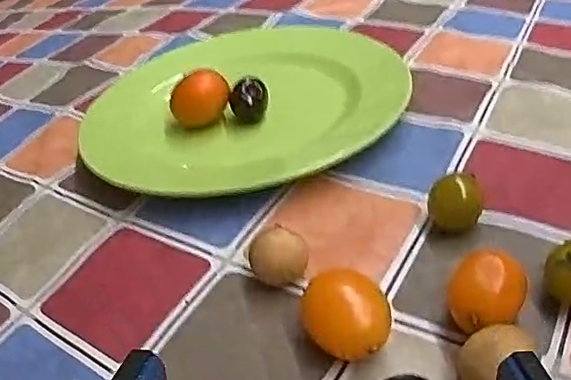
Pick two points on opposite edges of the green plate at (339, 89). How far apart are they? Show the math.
Actual size ≈ 21.6 cm
Opposite edges: (78, 149), (409, 73)
Size in the image = √((409 - 78)² + (149 - 73)²) = 340 px
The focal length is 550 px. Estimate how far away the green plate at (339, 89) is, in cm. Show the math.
Distance = focal length · actual size / size in the image = 550 · 21.6 / 340 = 34.9 cm
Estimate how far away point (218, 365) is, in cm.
21.1
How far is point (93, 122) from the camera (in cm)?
34.3
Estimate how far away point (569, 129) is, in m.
0.320
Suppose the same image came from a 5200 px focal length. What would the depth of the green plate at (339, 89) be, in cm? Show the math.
Distance = focal length · actual size / size in the image = 5200 · 21.6 / 340 = 330.4 cm
